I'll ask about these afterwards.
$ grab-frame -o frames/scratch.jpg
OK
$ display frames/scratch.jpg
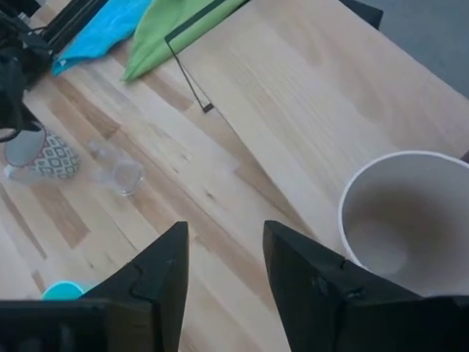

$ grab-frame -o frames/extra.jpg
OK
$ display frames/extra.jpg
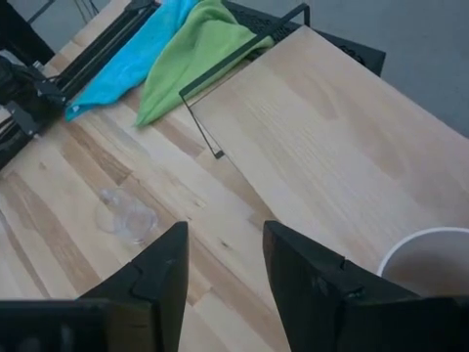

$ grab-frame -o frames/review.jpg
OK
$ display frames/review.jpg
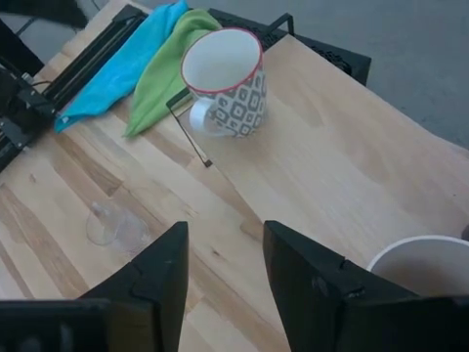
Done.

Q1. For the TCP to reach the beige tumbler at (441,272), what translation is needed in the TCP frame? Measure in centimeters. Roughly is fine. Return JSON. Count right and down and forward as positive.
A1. {"right_cm": 15, "down_cm": 7, "forward_cm": 7}

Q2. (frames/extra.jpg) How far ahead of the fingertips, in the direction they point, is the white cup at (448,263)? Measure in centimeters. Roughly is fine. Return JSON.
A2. {"estimate_cm": 7}

